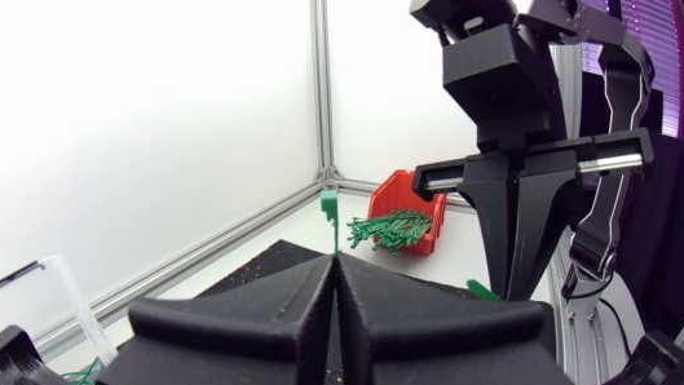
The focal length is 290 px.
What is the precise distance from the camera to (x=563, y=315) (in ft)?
1.089

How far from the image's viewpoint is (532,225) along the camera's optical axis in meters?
0.118

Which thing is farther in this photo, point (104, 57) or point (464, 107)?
point (104, 57)

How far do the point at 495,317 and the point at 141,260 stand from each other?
624 mm

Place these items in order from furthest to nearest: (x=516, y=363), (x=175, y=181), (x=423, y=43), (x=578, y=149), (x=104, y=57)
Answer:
(x=423, y=43) → (x=175, y=181) → (x=104, y=57) → (x=578, y=149) → (x=516, y=363)

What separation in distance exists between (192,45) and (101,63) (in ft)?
0.688

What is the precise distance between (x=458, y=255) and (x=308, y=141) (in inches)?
22.68

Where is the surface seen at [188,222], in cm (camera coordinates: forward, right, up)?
(57.7, -33.6, -6.9)

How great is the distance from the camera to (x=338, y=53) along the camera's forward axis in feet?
2.796

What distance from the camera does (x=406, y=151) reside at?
0.859 metres

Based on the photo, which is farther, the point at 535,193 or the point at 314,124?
the point at 314,124

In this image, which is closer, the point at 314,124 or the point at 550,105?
the point at 550,105

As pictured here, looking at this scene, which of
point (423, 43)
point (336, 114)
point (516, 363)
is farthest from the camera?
point (336, 114)

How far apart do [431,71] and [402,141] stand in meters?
0.225

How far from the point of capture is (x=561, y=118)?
140 millimetres

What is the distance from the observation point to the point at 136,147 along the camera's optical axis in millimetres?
445

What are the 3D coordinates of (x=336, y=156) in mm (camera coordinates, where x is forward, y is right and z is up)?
(987, -17, 120)

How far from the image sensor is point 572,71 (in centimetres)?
51.5

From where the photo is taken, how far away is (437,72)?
28.72 inches

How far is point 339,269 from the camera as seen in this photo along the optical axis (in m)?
0.093

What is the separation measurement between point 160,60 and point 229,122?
0.747ft

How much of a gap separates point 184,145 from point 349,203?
51.2cm

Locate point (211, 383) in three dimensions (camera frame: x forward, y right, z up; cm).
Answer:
(3.0, -1.7, -2.6)
